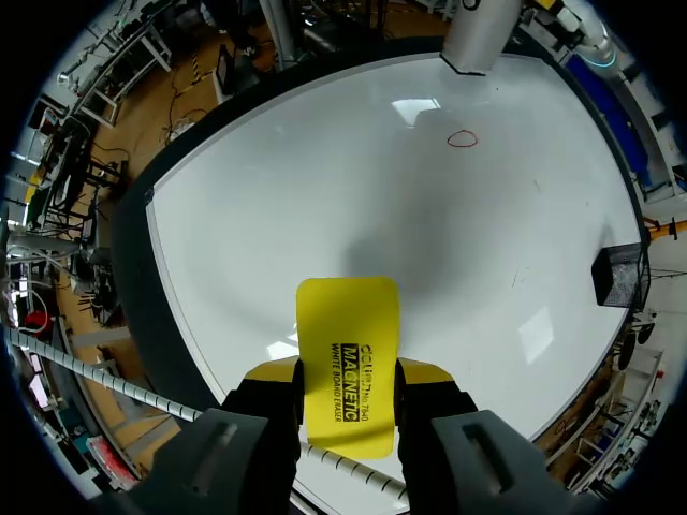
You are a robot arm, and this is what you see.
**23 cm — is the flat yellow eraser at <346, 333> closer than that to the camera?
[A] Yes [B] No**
[A]

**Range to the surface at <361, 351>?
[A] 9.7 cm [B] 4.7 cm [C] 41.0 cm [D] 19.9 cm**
[A]

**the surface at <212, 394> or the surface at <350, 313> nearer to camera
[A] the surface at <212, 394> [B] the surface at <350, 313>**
[B]

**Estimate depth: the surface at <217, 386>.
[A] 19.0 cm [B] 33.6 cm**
[A]

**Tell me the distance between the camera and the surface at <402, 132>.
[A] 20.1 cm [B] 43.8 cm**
[A]

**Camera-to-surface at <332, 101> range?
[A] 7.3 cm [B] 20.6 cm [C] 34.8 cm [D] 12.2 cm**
[B]

